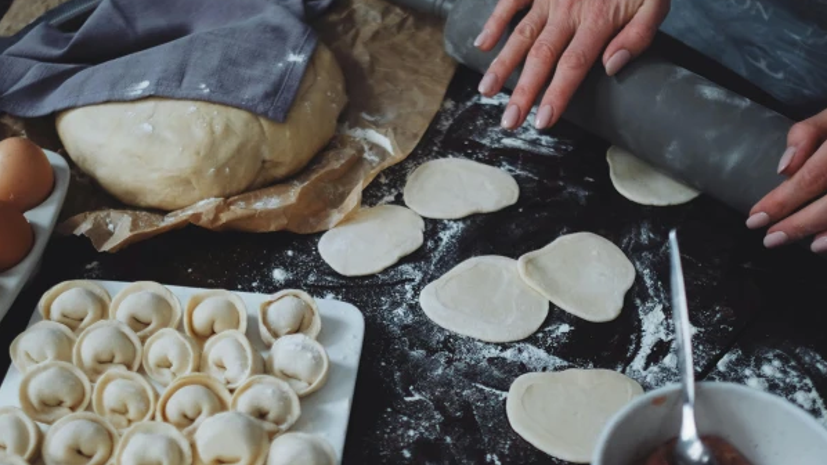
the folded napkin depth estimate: 34.3 inches
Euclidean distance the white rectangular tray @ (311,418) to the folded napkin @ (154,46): 12.6 inches
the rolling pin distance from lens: 31.5 inches
